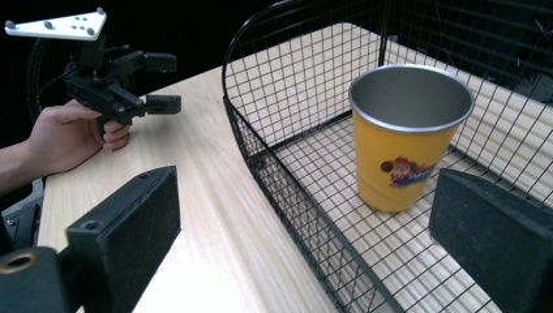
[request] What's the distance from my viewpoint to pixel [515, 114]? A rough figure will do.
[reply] Approximately 35 cm.
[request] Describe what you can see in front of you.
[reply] A yellow cup with a silver-coloured rim stands inside a black wire basket on a light wooden surface. To the left, a hand is holding a black gripper with a white plate on top that has small round dots. The dark fingers of your own gripper show at the lower left and right.
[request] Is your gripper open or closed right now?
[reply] Your gripper is open, with its two dark fingers spread wide apart.
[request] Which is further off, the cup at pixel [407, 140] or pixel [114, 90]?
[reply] Pixel [114, 90].
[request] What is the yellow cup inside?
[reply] A black wire basket
